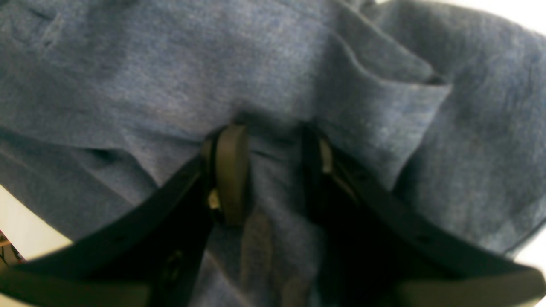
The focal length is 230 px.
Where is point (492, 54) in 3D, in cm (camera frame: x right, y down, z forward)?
(8.2, -3.7, 8.7)

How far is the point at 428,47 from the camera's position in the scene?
94 millimetres

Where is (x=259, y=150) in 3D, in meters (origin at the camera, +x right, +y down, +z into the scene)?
(-0.007, -0.002, 0.116)

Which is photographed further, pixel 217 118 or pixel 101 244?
pixel 217 118

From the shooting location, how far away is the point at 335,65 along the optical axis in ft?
0.32

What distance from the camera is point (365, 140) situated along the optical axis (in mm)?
94

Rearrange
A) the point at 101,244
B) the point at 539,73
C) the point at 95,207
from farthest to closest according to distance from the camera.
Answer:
the point at 95,207 > the point at 539,73 > the point at 101,244

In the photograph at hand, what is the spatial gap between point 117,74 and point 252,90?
0.06m

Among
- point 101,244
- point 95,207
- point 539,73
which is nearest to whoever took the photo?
point 101,244

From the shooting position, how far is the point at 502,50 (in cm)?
8.6

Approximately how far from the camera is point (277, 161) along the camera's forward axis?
0.378ft

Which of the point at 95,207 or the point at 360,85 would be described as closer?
the point at 360,85

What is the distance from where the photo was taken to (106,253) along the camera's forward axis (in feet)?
0.17

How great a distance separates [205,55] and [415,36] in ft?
0.29

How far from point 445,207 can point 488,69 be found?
5.6 cm

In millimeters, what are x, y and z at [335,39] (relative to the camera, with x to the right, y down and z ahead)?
(26, -47, 96)

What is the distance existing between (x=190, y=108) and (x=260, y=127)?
1.34 inches

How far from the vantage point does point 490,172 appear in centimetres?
9.1

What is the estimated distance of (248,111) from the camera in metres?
0.11

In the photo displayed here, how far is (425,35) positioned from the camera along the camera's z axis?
94 millimetres

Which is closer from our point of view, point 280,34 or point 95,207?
point 280,34

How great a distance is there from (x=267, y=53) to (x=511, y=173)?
107 millimetres
